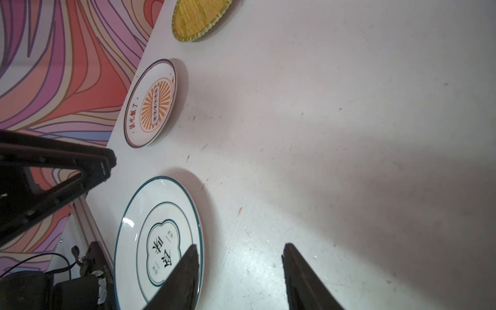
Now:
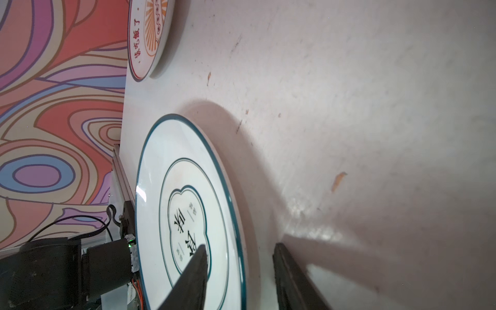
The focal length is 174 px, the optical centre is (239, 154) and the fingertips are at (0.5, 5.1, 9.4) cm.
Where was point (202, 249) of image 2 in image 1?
[193, 248]
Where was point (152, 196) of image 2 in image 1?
[133, 230]
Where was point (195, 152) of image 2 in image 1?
[176, 198]
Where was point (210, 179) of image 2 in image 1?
[185, 214]
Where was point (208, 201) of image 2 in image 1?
[182, 228]
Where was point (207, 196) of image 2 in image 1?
[182, 225]
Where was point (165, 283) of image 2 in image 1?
[139, 300]
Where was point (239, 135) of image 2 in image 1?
[202, 190]
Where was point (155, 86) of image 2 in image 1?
[146, 152]
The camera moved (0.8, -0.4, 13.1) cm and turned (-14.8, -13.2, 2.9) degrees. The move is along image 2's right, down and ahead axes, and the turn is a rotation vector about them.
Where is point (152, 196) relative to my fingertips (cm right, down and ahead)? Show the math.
Same point in image 1: (133, 230)
Lens distortion: small
With the camera's turn undone = (133, 230) rotated by (14.8, 13.2, -2.9) degrees = (189, 180)
Shift in x = 189 - 152 = 37 px
Pixels from centre = 189 - 239 = -50 px
Depth = (focal length * move right - pixels from centre * move ahead) / shift = (174 * 0.8 - (-50) * 13.1) / 37 = (139.2 - (-655)) / 37 = 794.2 / 37 = 21.5 cm
Right of the camera ~ -10.8 cm
Down from the camera ~ 4.8 cm
From the fingertips = (right, down, depth) - fingertips = (-10.8, 4.8, 21.5) - (0.5, 5.1, 9.4) = (-11.3, -0.3, 12.1) cm
Would the fingertips close on that exact spot? no
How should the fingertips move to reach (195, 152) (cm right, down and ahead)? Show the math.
Same point in image 1: (176, 198)
Lens distortion: small
With the camera's turn undone = (176, 198) rotated by (14.8, 13.2, -2.9) degrees = (221, 153)
Shift in x = 221 - 195 = 26 px
Pixels from centre = 221 - 239 = -18 px
Depth = (focal length * move right - pixels from centre * move ahead) / shift = (174 * 0.8 - (-18) * 13.1) / 26 = (139.2 - (-235.8)) / 26 = 375 / 26 = 14.4 cm
Right of the camera = (x - centre x) * depth / focal length = (195 - 239) * 14.4 / 174 = -3.6 cm
Down from the camera = (y - centre y) * depth / focal length = (152 - 154) * 14.4 / 174 = -0.2 cm
From the fingertips = (right, down, depth) - fingertips = (-3.6, -0.2, 14.4) - (0.5, 5.1, 9.4) = (-4.1, -5.3, 5.0) cm
Would the fingertips close on that exact spot? no
